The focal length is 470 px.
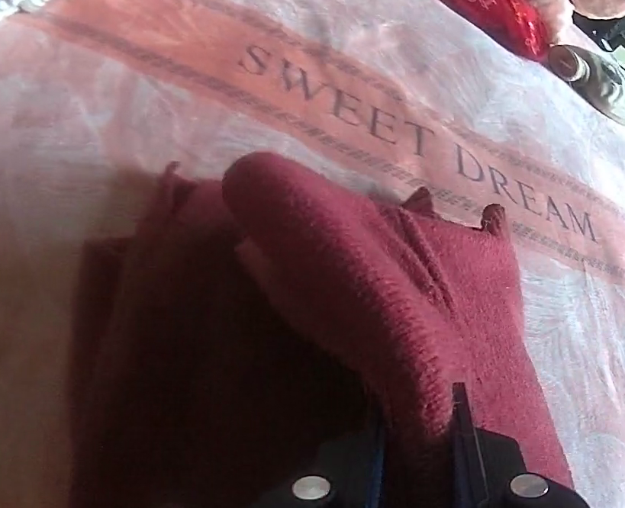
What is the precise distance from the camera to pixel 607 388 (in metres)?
0.343

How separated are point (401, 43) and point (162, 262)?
406mm

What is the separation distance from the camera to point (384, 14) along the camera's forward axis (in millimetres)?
527

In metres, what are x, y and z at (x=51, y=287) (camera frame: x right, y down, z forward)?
(-0.143, 0.015, 0.225)

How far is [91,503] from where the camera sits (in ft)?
0.577

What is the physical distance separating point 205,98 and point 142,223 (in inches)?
4.86

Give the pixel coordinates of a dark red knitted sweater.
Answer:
[386,277]

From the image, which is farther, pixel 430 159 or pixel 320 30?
pixel 320 30

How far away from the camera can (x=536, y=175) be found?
0.471 m

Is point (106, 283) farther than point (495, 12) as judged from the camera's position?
No

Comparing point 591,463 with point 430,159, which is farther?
point 430,159

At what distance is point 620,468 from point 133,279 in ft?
1.286

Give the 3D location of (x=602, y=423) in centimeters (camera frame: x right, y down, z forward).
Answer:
(23.9, 14.5, 32.0)

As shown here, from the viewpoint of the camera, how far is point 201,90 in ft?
1.098

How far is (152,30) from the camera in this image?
13.80 inches

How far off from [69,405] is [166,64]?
0.256 metres

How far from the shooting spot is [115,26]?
338 mm

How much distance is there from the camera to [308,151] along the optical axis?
0.344 metres
